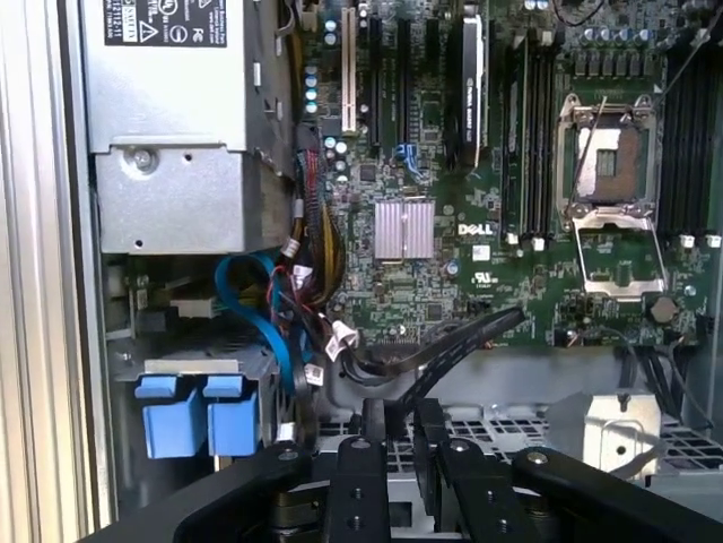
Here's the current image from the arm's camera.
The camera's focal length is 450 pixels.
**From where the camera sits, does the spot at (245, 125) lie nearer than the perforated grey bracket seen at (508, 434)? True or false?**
true

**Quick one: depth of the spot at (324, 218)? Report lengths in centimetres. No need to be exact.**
approximately 26 cm

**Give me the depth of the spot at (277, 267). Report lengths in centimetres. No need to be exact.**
approximately 26 cm

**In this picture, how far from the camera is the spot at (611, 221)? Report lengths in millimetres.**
approximately 333 mm

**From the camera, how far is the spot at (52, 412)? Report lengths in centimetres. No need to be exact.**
approximately 37 cm

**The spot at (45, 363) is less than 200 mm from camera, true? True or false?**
false

